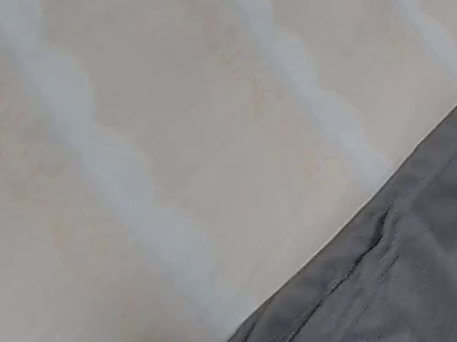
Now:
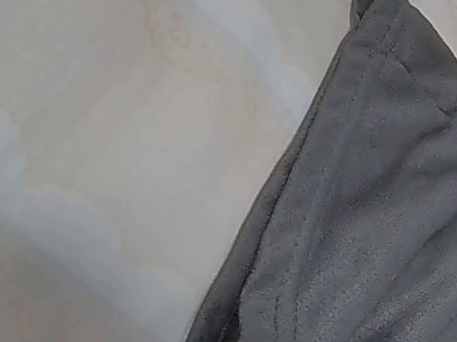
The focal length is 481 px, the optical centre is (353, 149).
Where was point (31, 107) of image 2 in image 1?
[322, 45]
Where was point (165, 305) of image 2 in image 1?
[379, 175]
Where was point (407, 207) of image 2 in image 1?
out of view
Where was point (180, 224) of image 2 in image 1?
[392, 133]
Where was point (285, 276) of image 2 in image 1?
[449, 185]
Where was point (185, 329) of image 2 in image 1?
[388, 194]
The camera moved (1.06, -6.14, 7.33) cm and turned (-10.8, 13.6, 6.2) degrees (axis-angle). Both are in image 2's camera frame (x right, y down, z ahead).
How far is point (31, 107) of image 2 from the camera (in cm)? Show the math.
In image 1: (322, 45)
Lens distortion: too large to triangulate
Depth by eye ≈ 9.5 cm
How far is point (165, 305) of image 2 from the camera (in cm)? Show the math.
In image 1: (379, 175)
Lens distortion: too large to triangulate
Depth by eye ≈ 11.0 cm
